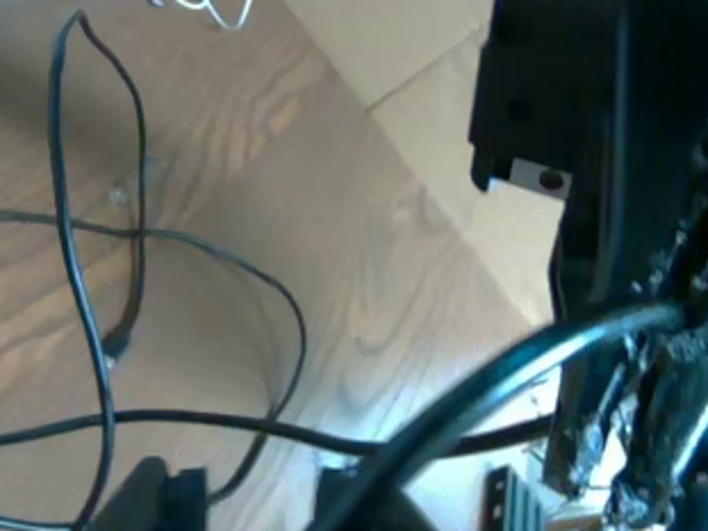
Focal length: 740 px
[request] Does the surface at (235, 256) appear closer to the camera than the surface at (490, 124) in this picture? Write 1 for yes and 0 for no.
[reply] 0
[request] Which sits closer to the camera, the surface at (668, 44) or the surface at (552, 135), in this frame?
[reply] the surface at (668, 44)
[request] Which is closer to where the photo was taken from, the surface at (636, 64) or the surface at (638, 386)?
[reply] the surface at (638, 386)
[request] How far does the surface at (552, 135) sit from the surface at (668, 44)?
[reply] 0.044 metres
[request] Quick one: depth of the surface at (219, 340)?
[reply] 0.518 metres
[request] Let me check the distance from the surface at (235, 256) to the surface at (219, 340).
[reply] 0.088 metres
